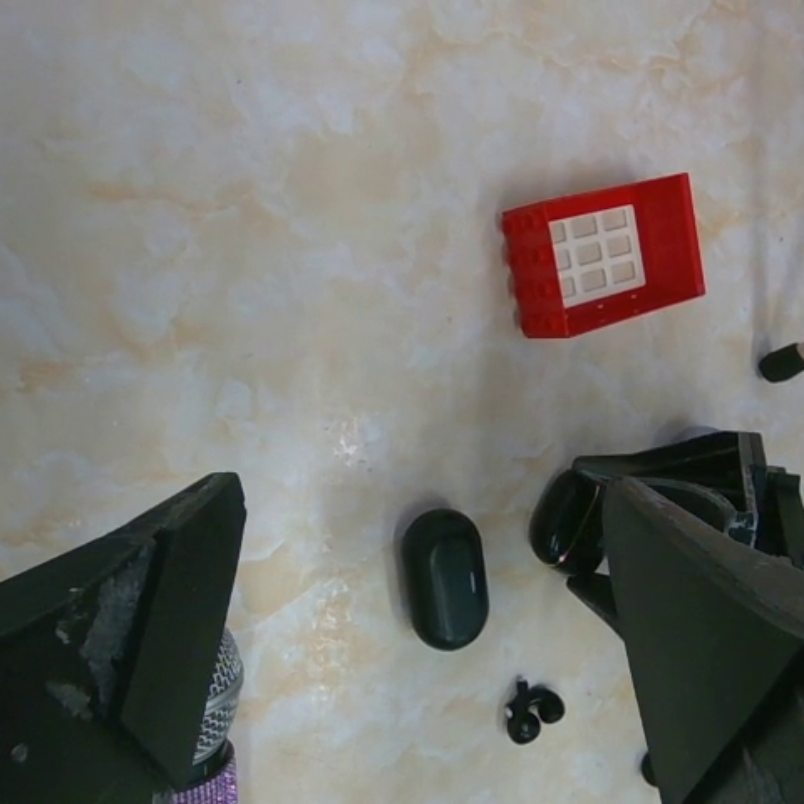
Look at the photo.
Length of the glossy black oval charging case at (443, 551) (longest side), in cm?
6.5 centimetres
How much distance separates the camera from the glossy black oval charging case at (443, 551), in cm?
32.6 centimetres
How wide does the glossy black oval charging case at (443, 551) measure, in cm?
3.8 centimetres
